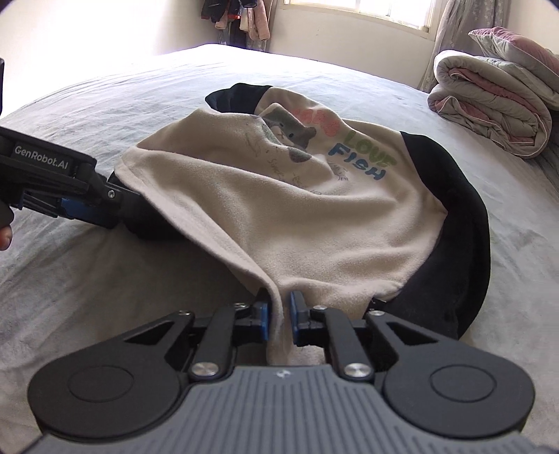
<question>What's the depth to the spot at pixel (449, 148)?</question>
<answer>0.453 metres</answer>
<question>What's the depth of the spot at pixel (410, 81) in this frame?</question>
<answer>1.788 metres</answer>
<question>depth of the spot at pixel (474, 168)</question>
<answer>0.399 metres</answer>
<question>what is distance of the spot at pixel (306, 244) to the camera</question>
<answer>0.202 metres</answer>
<question>Based on this photo, what's the distance between the spot at pixel (117, 126) and the spot at pixel (118, 69)?</question>
<answer>0.891 metres</answer>
<question>How much larger is the depth of the spot at pixel (117, 126) than that of the spot at pixel (187, 302)?</question>
<answer>0.200 metres</answer>
<question>Estimate the distance from the camera to the spot at pixel (118, 69).</question>
<answer>0.854 metres</answer>
